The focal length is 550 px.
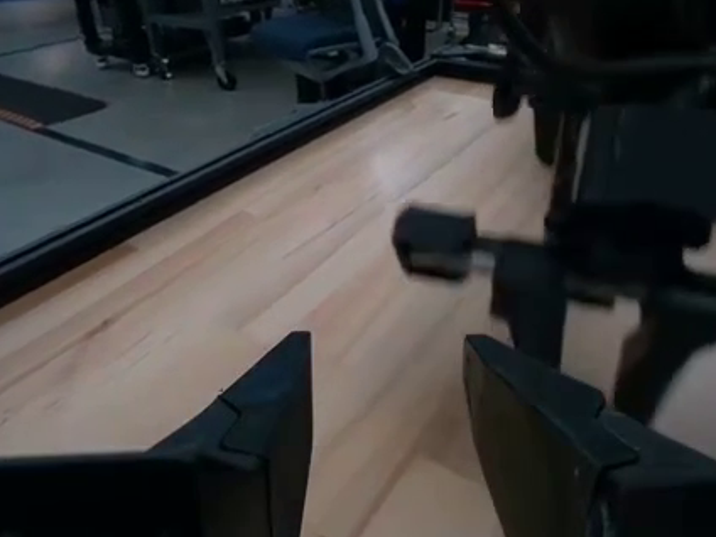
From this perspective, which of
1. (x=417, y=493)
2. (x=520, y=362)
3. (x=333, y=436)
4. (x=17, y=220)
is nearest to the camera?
(x=520, y=362)

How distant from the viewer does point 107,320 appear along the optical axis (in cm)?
31.0

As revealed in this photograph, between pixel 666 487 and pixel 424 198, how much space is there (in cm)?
38.6

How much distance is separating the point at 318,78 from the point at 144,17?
5.826ft

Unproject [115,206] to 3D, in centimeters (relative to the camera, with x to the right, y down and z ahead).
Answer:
(-17.2, -4.4, 38.8)

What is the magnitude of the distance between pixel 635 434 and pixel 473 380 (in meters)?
0.035

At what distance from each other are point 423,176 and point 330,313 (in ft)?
0.640

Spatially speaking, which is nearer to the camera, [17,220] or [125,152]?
[17,220]

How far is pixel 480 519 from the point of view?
20.8 cm

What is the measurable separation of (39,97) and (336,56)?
81.75 inches

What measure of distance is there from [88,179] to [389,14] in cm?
163.8

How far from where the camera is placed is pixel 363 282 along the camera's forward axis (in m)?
0.337

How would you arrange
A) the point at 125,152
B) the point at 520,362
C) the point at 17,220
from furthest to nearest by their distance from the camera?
the point at 125,152, the point at 17,220, the point at 520,362

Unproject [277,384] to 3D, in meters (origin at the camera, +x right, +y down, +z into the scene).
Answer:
(-0.012, 0.017, 0.080)

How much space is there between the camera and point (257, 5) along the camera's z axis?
11.486 feet

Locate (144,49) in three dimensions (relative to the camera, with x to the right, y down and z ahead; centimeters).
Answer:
(-141.1, -144.6, 360.6)

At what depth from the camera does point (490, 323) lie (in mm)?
304

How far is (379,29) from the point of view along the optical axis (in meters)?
2.288

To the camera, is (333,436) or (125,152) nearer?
(333,436)

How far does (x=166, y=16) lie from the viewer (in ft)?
11.029

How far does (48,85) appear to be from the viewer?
3520 mm

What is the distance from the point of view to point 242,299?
1.068 ft
